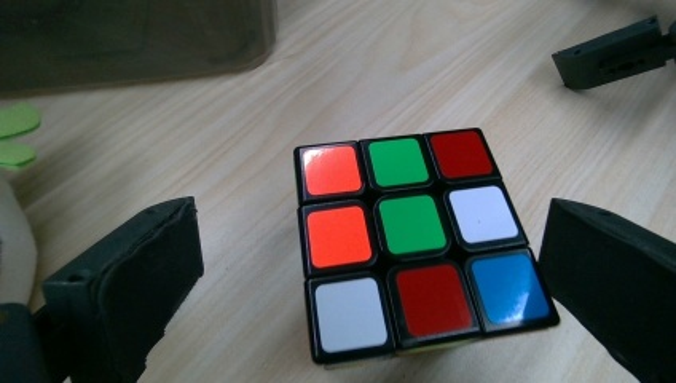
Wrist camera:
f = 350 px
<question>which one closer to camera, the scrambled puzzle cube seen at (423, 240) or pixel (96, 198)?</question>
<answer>Pretty sure it's the scrambled puzzle cube seen at (423, 240).</answer>
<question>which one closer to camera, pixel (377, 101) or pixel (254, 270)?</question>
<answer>Pretty sure it's pixel (254, 270).</answer>
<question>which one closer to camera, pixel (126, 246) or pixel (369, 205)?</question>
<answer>Pretty sure it's pixel (126, 246).</answer>
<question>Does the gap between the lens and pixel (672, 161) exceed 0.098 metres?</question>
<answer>Yep.</answer>
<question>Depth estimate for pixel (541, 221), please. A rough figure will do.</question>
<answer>0.15 metres, roughly.</answer>
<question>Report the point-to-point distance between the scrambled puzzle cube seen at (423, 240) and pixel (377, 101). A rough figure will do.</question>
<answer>About 0.11 metres.</answer>
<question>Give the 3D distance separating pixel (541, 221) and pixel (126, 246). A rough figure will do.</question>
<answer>I'd say 0.16 metres.</answer>
